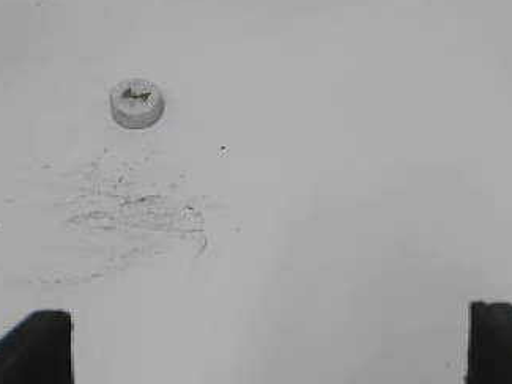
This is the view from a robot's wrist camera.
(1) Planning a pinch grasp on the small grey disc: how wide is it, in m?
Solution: Approximately 0.031 m
